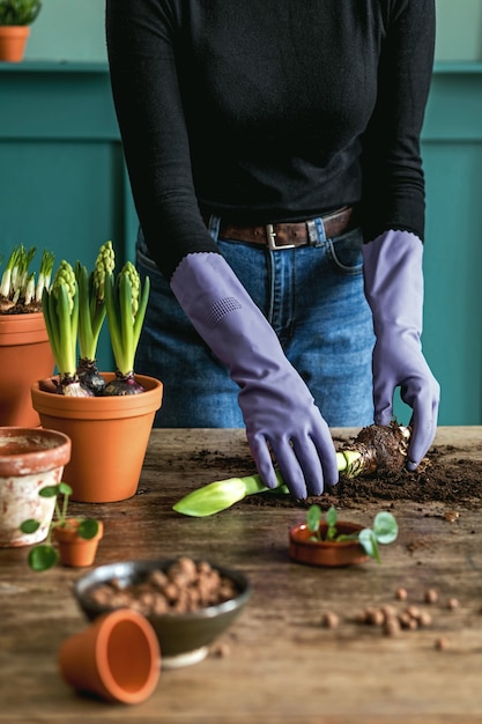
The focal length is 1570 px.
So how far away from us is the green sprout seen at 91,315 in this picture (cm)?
181.3

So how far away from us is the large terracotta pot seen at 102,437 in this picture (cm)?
173.1

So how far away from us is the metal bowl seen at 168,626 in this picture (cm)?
133.4

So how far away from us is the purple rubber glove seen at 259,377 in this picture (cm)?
184.7

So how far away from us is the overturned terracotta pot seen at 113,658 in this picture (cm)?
133.8

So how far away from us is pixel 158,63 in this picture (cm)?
197.1

